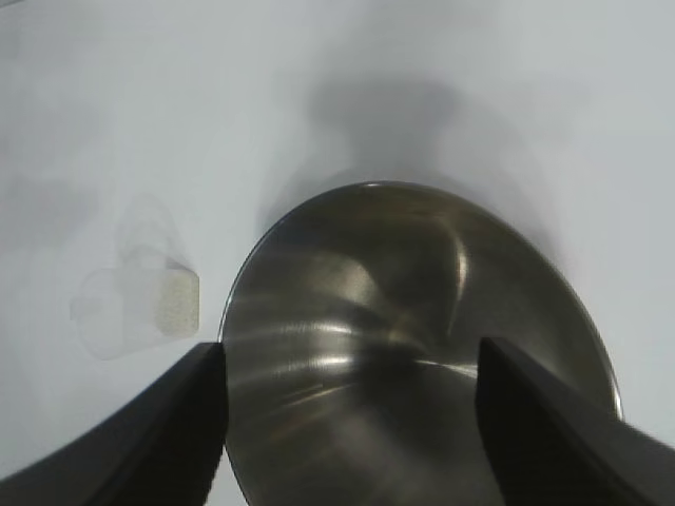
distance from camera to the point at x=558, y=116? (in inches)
It's about 12.0 inches away.
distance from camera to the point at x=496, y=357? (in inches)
It's about 4.2 inches away.
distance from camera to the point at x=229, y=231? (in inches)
It's about 16.5 inches away.
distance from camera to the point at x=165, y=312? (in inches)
It's about 16.8 inches away.
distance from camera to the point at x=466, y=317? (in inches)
It's about 11.3 inches away.
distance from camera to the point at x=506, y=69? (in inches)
It's about 12.7 inches away.
